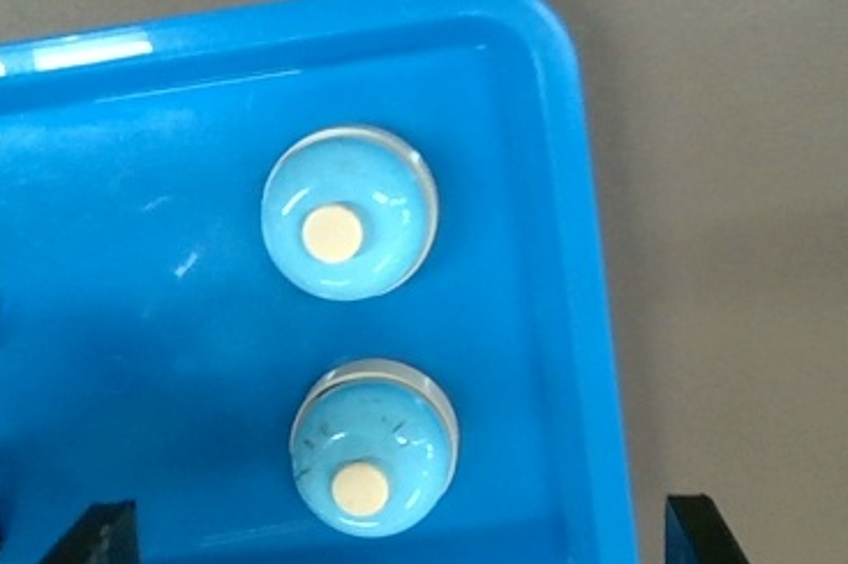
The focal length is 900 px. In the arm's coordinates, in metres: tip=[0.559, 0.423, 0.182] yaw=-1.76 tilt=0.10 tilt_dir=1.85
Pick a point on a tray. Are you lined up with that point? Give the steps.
Tray: at (68, 183)
Where the gripper would land: (468, 270)
Gap right in the image ≈ -0.153 m
Gap up in the image ≈ 0.034 m
Image right, in the arm's axes = (cos(yaw), sin(yaw)) = (cos(-1.76), sin(-1.76)) = (-0.188, -0.982)
Image up, in the arm's axes = (-sin(yaw), cos(yaw)) = (0.982, -0.188)
Move = gap right · image right + gap up · image up = -0.153 · (-0.188, -0.982) + 0.034 · (0.982, -0.188) = (0.062, 0.144) m
Target = tip + move = (0.559, 0.423) + (0.062, 0.144) = (0.621, 0.567) m
Length of the move = √(0.062² + 0.144²) = 0.157 m
Lined up (within 0.02 m)? 0.157 ≥ 0.02, so no
